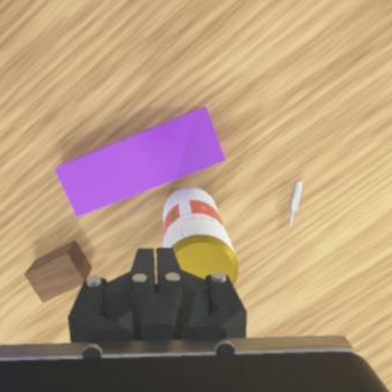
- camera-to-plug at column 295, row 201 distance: 15.5 in
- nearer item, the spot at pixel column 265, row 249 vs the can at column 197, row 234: the can at column 197, row 234
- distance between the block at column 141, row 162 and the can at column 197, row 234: 4.6 in
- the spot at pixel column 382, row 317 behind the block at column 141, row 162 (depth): 3.8 in
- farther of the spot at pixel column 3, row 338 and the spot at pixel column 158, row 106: the spot at pixel column 3, row 338
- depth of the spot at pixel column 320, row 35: 14.2 in
